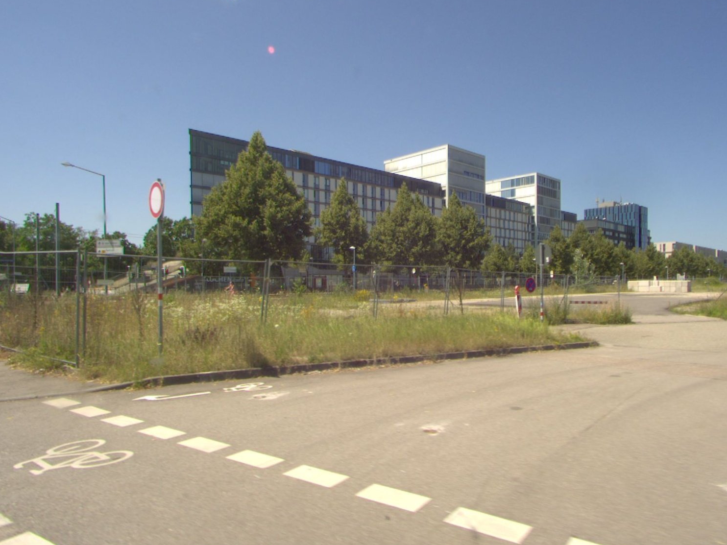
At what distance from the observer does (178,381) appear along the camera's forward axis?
25.9 ft

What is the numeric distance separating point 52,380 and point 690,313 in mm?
28505

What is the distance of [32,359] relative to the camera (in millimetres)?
8673

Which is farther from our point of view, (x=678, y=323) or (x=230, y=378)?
(x=678, y=323)

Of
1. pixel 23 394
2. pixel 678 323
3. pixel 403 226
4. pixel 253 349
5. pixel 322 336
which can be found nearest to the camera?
pixel 23 394

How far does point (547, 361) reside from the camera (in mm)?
10181

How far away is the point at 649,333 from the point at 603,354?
6.16 metres

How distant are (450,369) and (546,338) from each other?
4588mm

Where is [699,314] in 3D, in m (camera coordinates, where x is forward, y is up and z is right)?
(23.73, -2.09, 17.47)

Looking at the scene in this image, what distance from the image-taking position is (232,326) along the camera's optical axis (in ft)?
35.1

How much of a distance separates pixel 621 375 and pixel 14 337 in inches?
456

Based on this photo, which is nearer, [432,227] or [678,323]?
[678,323]

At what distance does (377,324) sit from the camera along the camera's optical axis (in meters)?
11.1

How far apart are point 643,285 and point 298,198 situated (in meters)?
56.8

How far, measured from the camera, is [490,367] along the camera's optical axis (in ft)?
30.3

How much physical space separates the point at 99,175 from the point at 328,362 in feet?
120

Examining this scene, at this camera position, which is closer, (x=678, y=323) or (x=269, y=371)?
(x=269, y=371)

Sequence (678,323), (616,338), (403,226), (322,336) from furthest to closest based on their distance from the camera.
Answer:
(403,226) → (678,323) → (616,338) → (322,336)

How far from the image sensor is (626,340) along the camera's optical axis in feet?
45.9

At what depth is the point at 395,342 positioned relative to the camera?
1026 centimetres

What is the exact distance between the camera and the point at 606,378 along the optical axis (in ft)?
26.6

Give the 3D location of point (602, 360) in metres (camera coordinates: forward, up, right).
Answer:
(10.16, -1.86, 5.25)

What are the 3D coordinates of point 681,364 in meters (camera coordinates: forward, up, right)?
(9.48, -1.83, 6.60)
